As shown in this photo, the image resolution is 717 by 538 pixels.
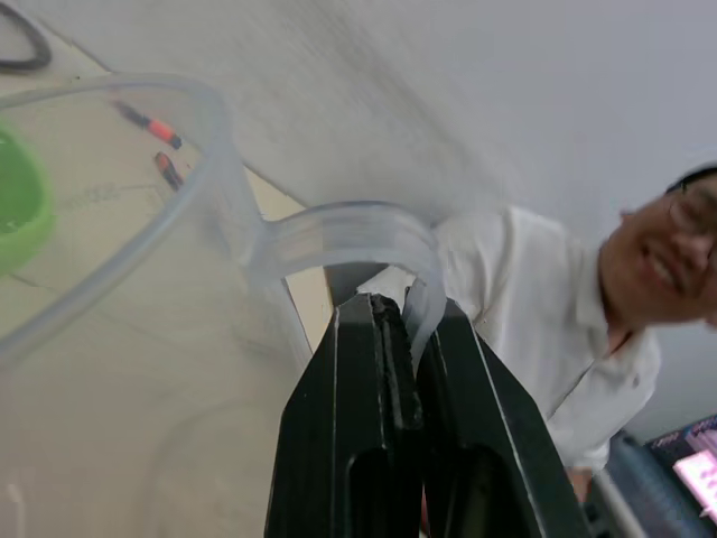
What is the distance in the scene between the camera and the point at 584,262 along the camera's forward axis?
703 mm

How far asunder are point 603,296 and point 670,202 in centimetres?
17.0

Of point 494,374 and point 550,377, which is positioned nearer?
point 494,374

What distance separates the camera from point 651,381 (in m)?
0.772

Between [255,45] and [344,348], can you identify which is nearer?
[344,348]

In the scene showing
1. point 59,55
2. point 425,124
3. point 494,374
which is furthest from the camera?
point 425,124

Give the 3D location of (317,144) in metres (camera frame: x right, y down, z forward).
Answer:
(-0.056, -0.175, 0.622)

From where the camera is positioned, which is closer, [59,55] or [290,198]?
[59,55]

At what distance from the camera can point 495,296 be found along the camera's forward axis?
2.142 ft

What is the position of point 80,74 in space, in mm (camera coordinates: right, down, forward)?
(-302, -211, 474)

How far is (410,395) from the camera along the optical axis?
6.3 centimetres

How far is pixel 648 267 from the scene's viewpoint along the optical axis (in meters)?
0.616

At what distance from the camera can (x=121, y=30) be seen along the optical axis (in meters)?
0.465

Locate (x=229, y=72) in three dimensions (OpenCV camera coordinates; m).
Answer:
(-0.153, -0.233, 0.523)

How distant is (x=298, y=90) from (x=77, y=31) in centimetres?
24.2

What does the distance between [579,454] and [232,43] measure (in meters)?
0.846

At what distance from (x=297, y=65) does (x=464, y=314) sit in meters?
0.537

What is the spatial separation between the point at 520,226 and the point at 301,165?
0.336 meters

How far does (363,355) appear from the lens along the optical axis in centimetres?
6.7

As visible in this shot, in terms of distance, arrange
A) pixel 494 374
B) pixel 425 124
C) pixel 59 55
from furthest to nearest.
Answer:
pixel 425 124 > pixel 59 55 > pixel 494 374

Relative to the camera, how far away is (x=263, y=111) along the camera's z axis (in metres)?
0.568

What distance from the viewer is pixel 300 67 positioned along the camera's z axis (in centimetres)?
54.1
